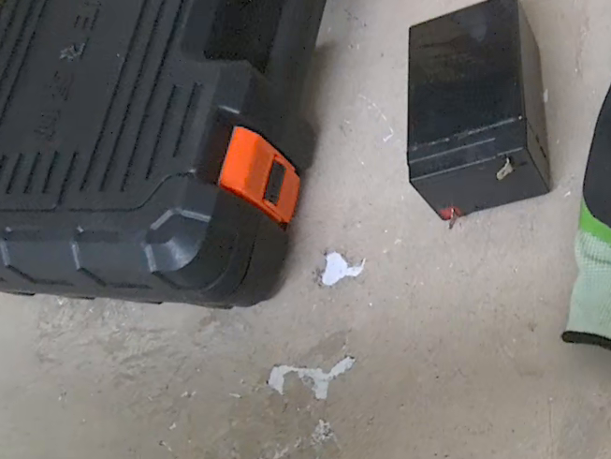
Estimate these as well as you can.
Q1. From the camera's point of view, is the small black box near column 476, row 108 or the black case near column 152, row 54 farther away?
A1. It's the black case.

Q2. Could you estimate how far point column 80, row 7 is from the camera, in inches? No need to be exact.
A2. Estimated at 21 inches.

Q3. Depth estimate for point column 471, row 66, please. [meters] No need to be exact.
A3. 0.36 meters or so.

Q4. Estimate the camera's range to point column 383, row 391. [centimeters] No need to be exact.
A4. That's 36 centimeters.

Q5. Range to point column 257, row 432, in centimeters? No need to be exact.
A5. Somewhere near 41 centimeters.

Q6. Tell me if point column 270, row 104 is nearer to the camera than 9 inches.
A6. No.

